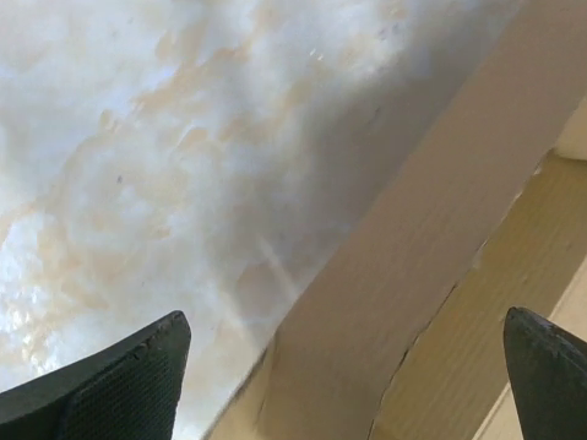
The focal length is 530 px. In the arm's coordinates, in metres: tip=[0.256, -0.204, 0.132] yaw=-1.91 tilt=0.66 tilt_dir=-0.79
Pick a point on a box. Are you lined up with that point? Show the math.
Box: at (407, 308)
Spot straight below the gripper: (321, 287)
Gap right in the image ≈ 0.021 m
Gap up in the image ≈ -0.002 m
Image right, in the arm's axes = (cos(yaw), sin(yaw)) = (cos(-1.91), sin(-1.91)) = (-0.333, -0.943)
Image up, in the arm's axes = (-sin(yaw), cos(yaw)) = (0.943, -0.333)
Move = gap right × image right + gap up × image up = 0.021 × (-0.333, -0.943) + (-0.002) × (0.943, -0.333) = (-0.009, -0.019) m
Target = tip + move = (0.256, -0.204) + (-0.009, -0.019) = (0.247, -0.223) m
Length of the move = √((-0.009)² + (-0.019)²) = 0.021 m
Lined up (within 0.02 m)? 0.021 ≥ 0.02, so no
